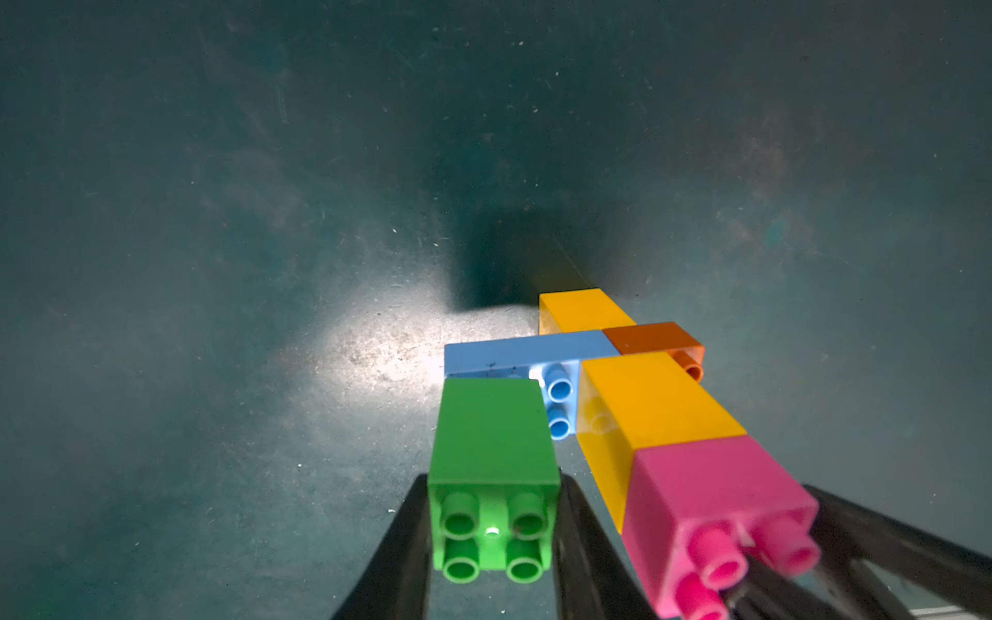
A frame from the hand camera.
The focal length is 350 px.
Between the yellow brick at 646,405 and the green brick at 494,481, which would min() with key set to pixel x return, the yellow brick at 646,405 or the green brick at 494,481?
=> The green brick.
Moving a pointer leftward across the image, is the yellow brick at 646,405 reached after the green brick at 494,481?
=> No.
